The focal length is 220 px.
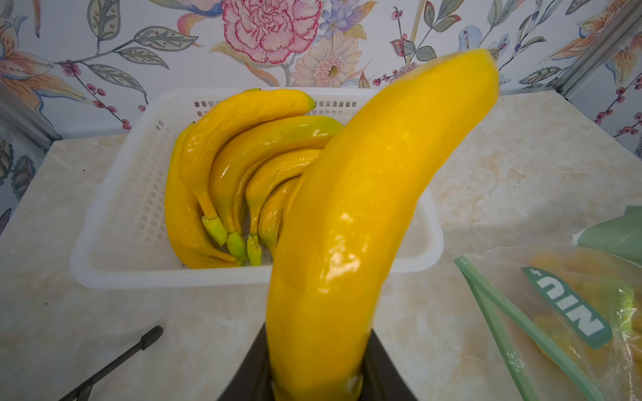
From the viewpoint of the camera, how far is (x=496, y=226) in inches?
13.81

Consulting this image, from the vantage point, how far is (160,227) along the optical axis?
11.01 inches

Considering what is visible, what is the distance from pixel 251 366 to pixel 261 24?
429 mm

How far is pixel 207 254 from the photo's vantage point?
253 mm

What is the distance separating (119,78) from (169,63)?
8.9cm

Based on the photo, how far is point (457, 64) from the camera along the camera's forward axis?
62 mm

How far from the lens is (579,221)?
36.3 centimetres

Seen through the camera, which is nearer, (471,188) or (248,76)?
(471,188)

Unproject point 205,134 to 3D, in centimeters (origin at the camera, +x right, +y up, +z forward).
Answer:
(-10.9, 5.4, 21.7)

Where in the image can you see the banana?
(364,215)

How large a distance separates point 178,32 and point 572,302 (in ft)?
1.871

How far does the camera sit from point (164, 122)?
1.010 ft

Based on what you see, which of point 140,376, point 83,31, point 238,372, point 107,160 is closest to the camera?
point 238,372

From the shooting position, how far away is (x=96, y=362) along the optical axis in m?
0.242

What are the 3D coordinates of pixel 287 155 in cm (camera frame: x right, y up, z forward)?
(-3.8, 4.6, 28.1)

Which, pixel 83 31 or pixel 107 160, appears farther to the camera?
pixel 107 160

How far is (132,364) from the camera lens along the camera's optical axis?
0.243 meters

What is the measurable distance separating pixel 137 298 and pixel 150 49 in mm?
349
